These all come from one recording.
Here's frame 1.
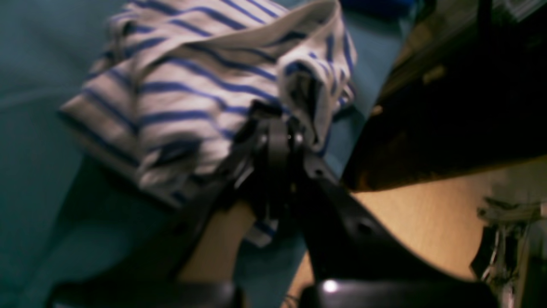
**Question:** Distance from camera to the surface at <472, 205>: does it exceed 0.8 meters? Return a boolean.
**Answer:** true

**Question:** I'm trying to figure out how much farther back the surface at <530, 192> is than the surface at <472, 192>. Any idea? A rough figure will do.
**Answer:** The surface at <530, 192> is more remote from the camera than the surface at <472, 192> by 0.2 meters.

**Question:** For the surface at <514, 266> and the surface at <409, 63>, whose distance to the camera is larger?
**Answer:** As for the surface at <514, 266> and the surface at <409, 63>, the farther away is the surface at <514, 266>.

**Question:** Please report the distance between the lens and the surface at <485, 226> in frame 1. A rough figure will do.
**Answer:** Looking through the camera, the surface at <485, 226> in frame 1 is about 1.5 meters away.

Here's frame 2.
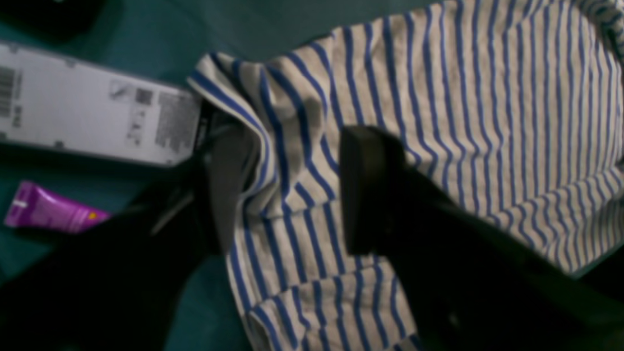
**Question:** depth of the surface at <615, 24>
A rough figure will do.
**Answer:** From the viewpoint of this photo, the surface at <615, 24> is 0.3 meters away.

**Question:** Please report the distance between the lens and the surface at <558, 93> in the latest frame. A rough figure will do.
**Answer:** The distance between the lens and the surface at <558, 93> in the latest frame is 0.3 meters.

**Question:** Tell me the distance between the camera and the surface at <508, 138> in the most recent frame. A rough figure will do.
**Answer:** The surface at <508, 138> in the most recent frame sits 0.3 meters from the camera.

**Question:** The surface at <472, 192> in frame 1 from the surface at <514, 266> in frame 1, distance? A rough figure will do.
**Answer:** As the crow flies, the surface at <472, 192> in frame 1 to the surface at <514, 266> in frame 1 is 0.5 meters.

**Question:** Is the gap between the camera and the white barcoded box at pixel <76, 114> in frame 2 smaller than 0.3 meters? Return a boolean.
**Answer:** true

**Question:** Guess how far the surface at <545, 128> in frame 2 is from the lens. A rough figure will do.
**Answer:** In camera coordinates, the surface at <545, 128> in frame 2 has a depth of 0.3 meters.

